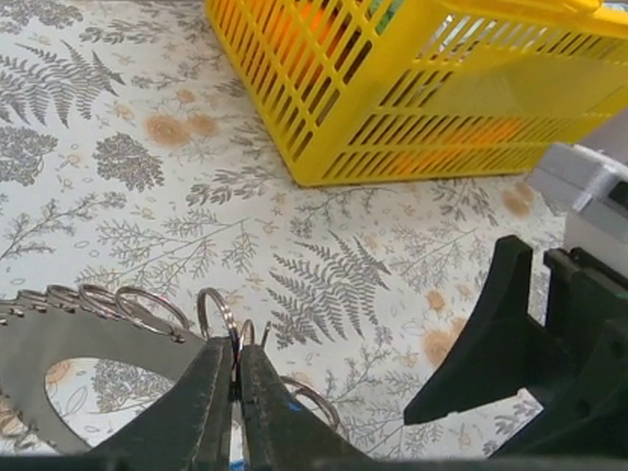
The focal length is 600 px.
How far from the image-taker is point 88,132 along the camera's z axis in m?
0.482

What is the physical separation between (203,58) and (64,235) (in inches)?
11.20

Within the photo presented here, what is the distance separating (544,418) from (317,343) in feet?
0.690

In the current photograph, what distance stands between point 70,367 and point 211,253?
15.1 cm

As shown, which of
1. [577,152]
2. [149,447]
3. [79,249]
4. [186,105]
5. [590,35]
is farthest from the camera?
[186,105]

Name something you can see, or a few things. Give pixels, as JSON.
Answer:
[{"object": "keyring", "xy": [27, 343]}]

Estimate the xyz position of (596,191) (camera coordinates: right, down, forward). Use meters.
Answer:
(0.118, -0.018, 0.267)

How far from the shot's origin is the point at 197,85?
1.927 ft

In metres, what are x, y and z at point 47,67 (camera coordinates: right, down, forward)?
(-0.232, -0.147, 0.504)

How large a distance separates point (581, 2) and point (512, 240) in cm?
21.5

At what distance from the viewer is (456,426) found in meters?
0.486

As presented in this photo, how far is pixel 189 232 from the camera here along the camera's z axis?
47.1 cm

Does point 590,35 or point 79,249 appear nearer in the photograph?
point 79,249

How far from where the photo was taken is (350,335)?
0.488 meters

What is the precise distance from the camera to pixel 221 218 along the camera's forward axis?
1.631 feet

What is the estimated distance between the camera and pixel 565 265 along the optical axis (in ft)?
1.042

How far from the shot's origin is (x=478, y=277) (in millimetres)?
620

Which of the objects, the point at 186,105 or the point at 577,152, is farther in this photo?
the point at 186,105
